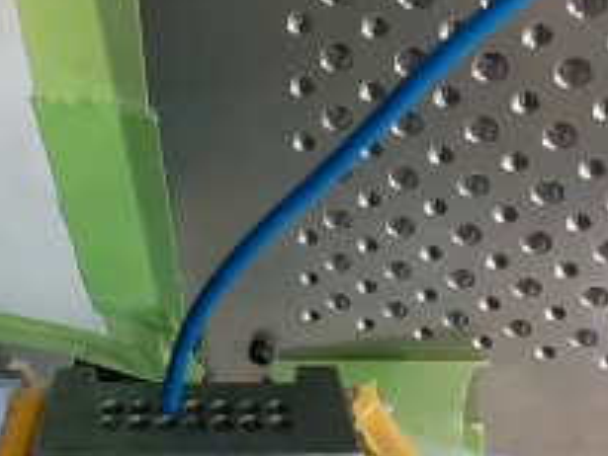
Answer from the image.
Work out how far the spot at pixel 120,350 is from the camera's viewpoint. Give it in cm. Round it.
around 40 cm
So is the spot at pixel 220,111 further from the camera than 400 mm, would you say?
no
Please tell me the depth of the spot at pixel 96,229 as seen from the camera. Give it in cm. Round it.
around 33 cm
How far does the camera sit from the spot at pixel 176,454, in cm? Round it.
around 10 cm
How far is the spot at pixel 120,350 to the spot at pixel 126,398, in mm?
around 288 mm
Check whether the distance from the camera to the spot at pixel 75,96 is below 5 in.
no
